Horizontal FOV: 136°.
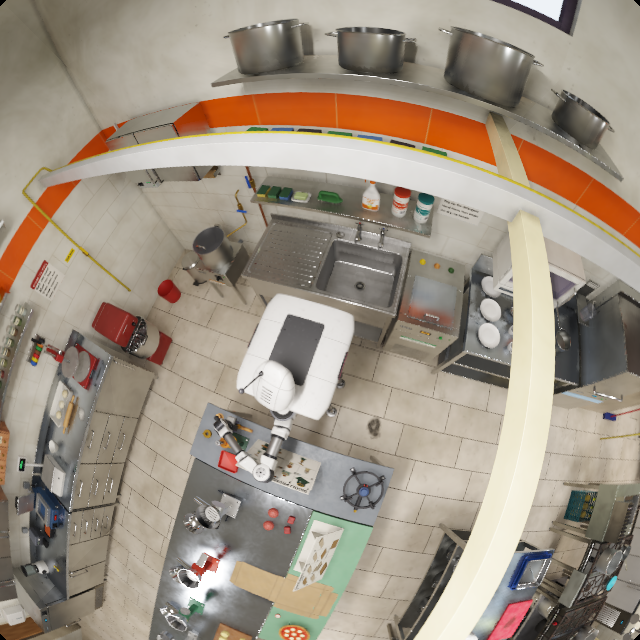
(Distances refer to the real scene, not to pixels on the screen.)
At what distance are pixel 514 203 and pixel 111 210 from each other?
3138 millimetres

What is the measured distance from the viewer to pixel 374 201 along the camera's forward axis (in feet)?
4.83

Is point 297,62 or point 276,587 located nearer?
point 297,62

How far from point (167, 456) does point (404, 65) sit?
11.818 ft

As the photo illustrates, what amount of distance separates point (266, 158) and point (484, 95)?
2.633 ft

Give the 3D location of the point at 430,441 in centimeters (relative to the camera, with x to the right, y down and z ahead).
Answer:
(104.6, 115.0, 223.4)

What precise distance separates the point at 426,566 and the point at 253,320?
10.479 ft

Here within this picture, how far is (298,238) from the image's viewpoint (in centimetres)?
211.7

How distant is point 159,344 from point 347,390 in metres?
2.05

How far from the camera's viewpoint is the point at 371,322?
2050 millimetres

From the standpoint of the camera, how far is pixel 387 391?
2.46m

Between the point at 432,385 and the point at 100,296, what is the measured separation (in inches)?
140.14

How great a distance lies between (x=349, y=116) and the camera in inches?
46.16

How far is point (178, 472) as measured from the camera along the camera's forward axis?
225.5 cm

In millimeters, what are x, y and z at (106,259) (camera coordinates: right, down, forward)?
(-2234, -633, 2161)

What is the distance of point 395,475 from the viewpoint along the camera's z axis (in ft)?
7.04

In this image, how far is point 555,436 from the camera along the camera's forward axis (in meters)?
2.03

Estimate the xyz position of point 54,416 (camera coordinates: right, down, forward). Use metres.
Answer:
(-2.684, 0.975, 1.655)

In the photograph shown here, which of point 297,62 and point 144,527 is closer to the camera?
point 297,62

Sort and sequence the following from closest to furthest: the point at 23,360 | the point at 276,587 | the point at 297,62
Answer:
the point at 297,62, the point at 276,587, the point at 23,360

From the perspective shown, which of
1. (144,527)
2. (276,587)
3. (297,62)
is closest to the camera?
(297,62)

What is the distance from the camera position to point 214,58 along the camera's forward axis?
925 mm

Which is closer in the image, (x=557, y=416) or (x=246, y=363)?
(x=246, y=363)
